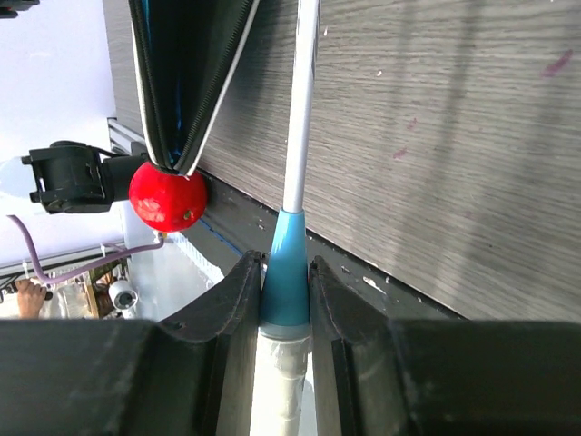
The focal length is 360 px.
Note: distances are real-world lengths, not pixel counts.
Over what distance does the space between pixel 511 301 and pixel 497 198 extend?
4.5 centimetres

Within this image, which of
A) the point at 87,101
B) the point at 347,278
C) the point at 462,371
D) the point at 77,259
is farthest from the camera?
the point at 77,259

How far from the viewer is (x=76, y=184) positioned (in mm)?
429

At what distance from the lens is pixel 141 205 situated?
35.2cm

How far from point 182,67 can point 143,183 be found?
0.542ft

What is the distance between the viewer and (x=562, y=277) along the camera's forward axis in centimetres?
13.4

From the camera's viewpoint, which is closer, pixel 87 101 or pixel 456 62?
pixel 456 62

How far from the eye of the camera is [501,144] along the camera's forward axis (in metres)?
0.142

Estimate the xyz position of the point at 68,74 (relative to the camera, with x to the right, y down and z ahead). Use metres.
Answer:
(-0.431, -0.277, 0.679)

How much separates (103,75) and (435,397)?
84.5 centimetres

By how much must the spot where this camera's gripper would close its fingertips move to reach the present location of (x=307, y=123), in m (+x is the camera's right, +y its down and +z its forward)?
(0.008, -0.048, -0.036)

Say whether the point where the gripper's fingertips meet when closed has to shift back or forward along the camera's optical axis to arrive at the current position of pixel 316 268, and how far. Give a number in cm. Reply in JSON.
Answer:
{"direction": "back", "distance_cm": 2.8}

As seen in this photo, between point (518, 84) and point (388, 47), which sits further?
point (388, 47)

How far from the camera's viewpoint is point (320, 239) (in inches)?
9.83

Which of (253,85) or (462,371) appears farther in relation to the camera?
(253,85)

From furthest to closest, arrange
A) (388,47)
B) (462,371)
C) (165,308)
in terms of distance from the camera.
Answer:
1. (165,308)
2. (388,47)
3. (462,371)

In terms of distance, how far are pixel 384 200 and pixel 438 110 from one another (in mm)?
56

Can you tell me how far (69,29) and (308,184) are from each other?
67.3 centimetres

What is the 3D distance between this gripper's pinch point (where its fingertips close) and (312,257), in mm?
112

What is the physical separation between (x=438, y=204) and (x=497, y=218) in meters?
0.028

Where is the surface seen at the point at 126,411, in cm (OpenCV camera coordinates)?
(-1.6, 1.9, 3.5)

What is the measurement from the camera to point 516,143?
0.452 feet

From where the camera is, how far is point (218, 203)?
37.4cm

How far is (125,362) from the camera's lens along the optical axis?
0.034m

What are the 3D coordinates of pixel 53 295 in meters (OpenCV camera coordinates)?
(-0.583, 0.190, 0.858)

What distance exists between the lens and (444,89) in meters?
0.157

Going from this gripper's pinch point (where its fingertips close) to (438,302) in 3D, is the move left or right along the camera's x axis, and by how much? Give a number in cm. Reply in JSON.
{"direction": "right", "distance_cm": 7.8}
